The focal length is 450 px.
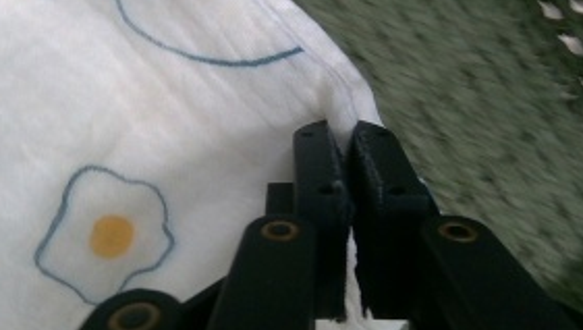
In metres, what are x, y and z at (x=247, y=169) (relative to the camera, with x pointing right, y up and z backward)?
(-0.010, -0.001, -0.102)

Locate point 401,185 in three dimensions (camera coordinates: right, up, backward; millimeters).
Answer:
(19, -4, -79)

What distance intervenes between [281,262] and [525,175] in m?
0.106

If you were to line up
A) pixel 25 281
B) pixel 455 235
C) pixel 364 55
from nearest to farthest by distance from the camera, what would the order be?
pixel 455 235, pixel 25 281, pixel 364 55

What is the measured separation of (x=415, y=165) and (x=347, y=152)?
0.041 meters

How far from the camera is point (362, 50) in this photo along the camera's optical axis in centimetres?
12.5

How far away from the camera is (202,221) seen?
101 millimetres

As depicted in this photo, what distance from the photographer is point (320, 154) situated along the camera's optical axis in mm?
90

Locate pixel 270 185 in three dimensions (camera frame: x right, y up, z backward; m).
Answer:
(-0.004, -0.004, -0.093)

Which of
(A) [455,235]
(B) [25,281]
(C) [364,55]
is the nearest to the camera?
(A) [455,235]

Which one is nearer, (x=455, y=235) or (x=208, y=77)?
(x=455, y=235)

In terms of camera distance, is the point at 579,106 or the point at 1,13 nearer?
the point at 1,13

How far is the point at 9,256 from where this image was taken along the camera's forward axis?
0.308 feet

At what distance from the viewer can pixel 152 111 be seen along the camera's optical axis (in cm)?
9.5

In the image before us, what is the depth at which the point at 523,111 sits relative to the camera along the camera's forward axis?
136 mm

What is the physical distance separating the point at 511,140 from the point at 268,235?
0.099 meters

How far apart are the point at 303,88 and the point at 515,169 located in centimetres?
7.9

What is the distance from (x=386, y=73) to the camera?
0.419 feet

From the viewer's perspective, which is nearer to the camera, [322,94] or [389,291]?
[389,291]

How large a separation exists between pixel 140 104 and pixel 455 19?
0.092m

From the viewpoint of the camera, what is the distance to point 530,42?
5.23 inches

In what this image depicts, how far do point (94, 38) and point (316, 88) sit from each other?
4.8 centimetres

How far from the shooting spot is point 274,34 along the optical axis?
0.315 ft
